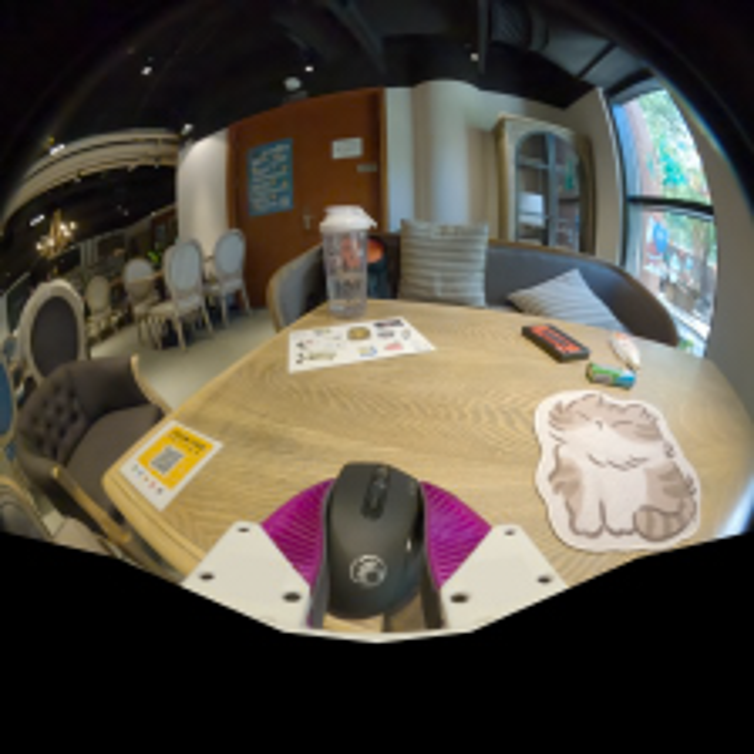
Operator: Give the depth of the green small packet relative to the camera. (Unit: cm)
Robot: 33.7
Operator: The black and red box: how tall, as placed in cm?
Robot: 1.8
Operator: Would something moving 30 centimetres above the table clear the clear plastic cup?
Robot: Yep
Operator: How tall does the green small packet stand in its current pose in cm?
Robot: 1.9
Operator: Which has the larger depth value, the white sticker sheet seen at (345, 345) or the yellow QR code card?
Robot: white sticker sheet
